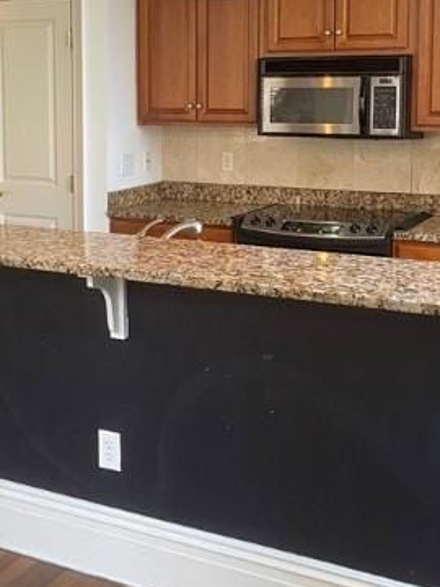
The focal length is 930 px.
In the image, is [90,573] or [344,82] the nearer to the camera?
[90,573]

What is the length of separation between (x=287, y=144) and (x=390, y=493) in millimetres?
2640

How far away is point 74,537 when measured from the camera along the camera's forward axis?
290 centimetres

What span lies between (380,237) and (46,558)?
1.90 meters

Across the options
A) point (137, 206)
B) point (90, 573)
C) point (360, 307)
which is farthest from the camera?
point (137, 206)

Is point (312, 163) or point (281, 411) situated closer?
point (281, 411)

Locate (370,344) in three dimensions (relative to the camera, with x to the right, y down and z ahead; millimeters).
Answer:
(380, 125, 2443)

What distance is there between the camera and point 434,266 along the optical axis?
2.50 meters

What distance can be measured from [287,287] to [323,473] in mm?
597

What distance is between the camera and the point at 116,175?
472 cm

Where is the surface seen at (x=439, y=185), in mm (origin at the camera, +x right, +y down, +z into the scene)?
(1045, -524, 4524)

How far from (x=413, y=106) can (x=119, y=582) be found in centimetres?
245

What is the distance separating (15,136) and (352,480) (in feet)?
9.99

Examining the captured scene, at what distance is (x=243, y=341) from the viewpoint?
102 inches

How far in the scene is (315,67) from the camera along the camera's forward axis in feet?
14.1

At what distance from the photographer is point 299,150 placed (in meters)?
4.79

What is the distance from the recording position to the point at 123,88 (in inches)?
183

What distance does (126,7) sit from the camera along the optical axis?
4590 mm

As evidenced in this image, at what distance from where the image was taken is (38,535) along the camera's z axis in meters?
2.96

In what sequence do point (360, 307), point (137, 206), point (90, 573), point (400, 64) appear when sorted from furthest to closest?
point (137, 206) > point (400, 64) > point (90, 573) > point (360, 307)

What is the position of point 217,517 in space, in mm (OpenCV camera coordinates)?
(-11, 620, 2711)

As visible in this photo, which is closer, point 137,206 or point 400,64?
point 400,64

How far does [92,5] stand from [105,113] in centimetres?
54
